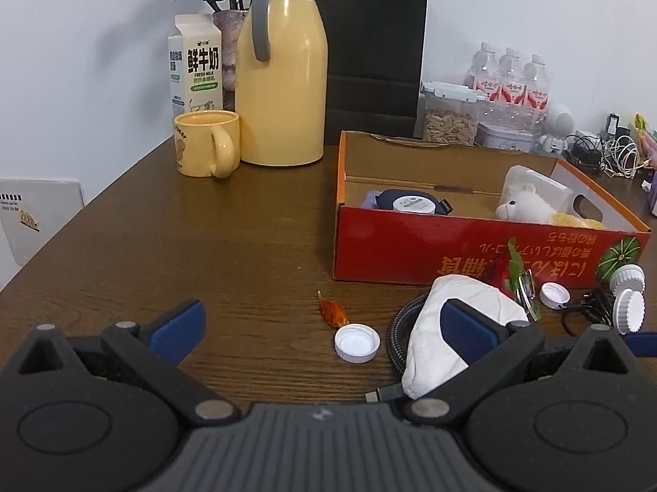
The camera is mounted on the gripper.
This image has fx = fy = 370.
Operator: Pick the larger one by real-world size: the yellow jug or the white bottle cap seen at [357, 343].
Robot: The yellow jug
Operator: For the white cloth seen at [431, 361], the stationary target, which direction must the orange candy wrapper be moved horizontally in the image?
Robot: Right
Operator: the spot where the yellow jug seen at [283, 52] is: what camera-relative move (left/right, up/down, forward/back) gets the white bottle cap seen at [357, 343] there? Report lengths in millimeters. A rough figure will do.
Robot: Left 77 millimeters, up 303 millimeters, forward 232 millimeters
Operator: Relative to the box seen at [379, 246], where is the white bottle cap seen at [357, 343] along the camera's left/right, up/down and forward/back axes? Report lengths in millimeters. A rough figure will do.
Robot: Left 21 millimeters, down 60 millimeters, back 51 millimeters
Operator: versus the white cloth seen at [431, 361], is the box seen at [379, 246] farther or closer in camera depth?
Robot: Farther
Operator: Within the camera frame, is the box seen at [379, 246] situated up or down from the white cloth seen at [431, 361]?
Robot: Up
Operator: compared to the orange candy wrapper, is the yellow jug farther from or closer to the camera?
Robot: Farther
